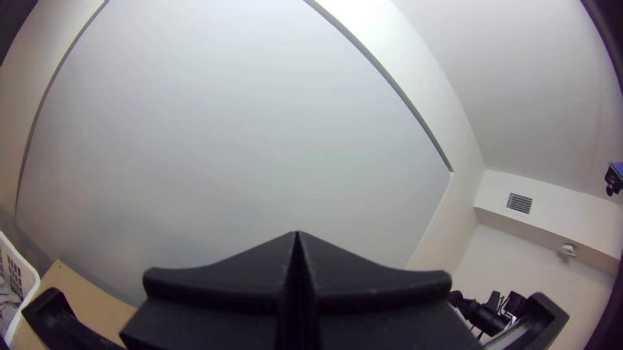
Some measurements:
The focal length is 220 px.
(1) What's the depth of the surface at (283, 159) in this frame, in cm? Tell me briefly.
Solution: Measured from the camera, the surface at (283, 159) is 73.7 cm away.
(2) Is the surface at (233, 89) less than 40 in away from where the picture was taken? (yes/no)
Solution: Yes
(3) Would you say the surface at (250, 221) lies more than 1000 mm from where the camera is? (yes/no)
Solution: No
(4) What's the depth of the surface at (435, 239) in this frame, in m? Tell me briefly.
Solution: From the lens, the surface at (435, 239) is about 1.189 m away.
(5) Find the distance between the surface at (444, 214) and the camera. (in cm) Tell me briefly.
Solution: Seen from the camera, the surface at (444, 214) lies at a depth of 118.5 cm.
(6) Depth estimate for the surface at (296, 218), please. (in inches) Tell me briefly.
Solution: In camera coordinates, the surface at (296, 218) has a depth of 31.0 in.
